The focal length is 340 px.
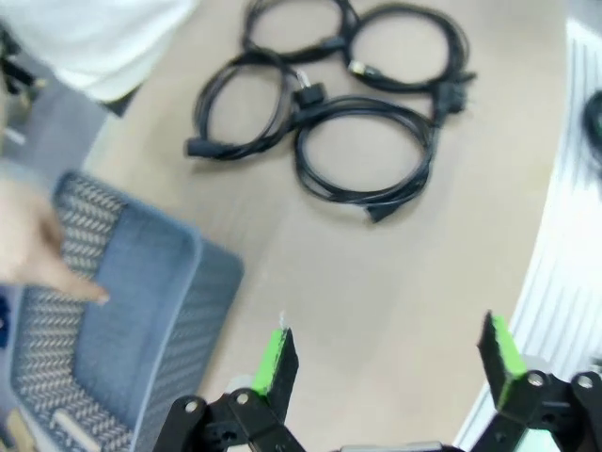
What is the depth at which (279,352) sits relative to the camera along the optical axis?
11.7cm

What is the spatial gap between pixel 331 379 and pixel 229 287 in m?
0.145

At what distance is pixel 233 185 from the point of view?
40.4 cm

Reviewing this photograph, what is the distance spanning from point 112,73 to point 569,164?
788 millimetres

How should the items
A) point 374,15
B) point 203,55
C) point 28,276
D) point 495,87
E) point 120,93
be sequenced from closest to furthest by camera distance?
point 28,276 → point 495,87 → point 374,15 → point 203,55 → point 120,93

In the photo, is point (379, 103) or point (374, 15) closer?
point (379, 103)

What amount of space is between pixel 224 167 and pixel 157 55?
0.271 meters

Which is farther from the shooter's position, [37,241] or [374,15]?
[374,15]

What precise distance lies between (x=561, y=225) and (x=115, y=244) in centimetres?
66.5

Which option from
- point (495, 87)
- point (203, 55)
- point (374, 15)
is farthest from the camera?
point (203, 55)

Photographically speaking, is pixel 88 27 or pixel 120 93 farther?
pixel 120 93

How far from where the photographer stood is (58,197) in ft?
1.042

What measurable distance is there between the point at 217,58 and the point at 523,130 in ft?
1.432

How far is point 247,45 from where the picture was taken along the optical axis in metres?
0.429

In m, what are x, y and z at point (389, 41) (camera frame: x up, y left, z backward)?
(0.259, -0.122, -0.408)

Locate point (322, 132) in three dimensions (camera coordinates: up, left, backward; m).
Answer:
(0.118, -0.025, -0.396)

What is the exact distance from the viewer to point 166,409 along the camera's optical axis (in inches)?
11.21

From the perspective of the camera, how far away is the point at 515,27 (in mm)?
379

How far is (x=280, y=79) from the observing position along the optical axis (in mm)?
422

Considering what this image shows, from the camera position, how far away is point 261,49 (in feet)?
1.362

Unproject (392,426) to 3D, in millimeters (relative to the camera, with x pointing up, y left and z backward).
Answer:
(-207, -98, -313)

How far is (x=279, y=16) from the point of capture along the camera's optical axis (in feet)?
1.487

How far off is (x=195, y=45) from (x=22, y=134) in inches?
91.72
